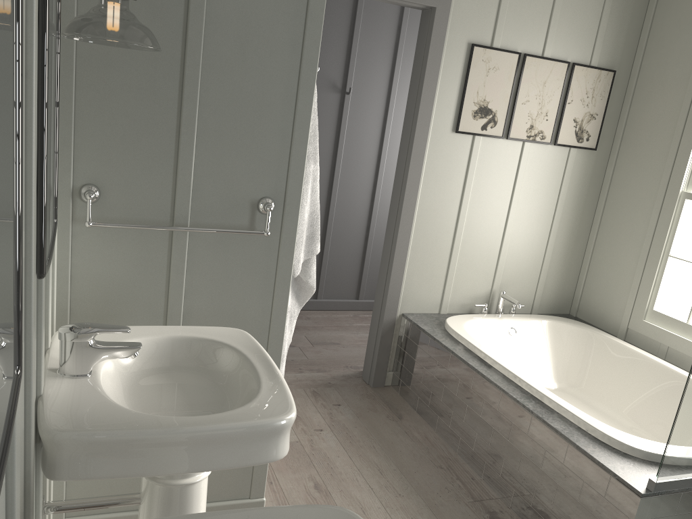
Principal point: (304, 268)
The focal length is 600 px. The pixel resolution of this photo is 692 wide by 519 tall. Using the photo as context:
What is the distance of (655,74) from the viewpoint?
338 cm

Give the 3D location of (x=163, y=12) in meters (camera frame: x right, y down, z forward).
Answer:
(-0.40, -0.73, 1.70)

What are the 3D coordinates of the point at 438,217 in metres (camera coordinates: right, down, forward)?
(0.76, -0.29, 3.38)

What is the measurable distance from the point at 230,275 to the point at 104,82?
0.70 m

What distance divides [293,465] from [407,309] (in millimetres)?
1226

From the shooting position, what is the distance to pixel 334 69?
4.28m

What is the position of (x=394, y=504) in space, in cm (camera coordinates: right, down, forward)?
(38, 99, 250)

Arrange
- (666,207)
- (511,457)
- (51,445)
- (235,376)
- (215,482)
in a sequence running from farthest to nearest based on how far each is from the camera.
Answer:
1. (666,207)
2. (511,457)
3. (215,482)
4. (235,376)
5. (51,445)

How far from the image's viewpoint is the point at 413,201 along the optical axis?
3.28 m

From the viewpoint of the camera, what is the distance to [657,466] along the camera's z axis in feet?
7.08

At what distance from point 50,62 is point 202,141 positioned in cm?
74

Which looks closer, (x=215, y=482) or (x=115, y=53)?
(x=115, y=53)

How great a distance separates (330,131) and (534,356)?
212cm

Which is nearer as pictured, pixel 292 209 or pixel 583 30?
pixel 292 209

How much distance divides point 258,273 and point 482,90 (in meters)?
1.91

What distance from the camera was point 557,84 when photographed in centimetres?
337

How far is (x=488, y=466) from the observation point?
2.72 m

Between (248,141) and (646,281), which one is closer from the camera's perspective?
(248,141)

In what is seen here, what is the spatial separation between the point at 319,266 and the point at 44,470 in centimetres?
361

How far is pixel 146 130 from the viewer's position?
5.83 ft

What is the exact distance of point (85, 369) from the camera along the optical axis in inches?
53.6

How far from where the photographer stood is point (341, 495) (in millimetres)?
2516

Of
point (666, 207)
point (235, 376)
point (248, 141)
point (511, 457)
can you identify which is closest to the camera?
point (235, 376)
